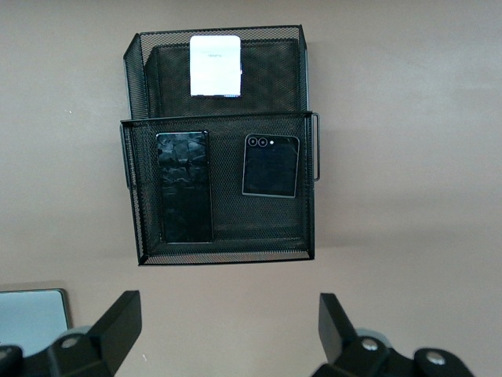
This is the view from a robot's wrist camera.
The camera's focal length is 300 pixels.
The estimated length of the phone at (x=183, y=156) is 160 millimetres.
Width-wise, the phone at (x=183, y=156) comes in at 70 millimetres.
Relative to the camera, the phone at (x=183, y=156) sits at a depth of 421 millimetres.
